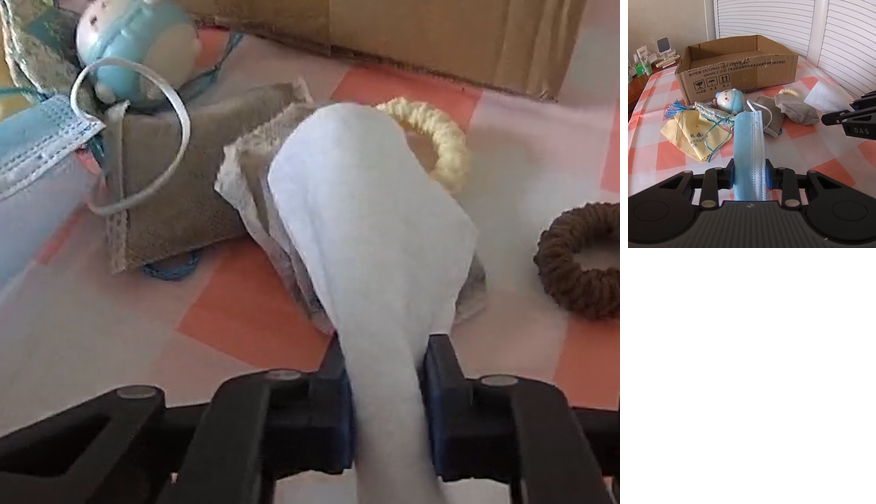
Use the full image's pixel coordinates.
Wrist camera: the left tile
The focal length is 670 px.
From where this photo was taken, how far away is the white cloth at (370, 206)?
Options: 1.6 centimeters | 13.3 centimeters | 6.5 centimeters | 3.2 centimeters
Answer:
13.3 centimeters
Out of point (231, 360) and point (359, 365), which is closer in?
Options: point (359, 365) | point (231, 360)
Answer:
point (359, 365)
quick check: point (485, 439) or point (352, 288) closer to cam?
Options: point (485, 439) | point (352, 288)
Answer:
point (485, 439)
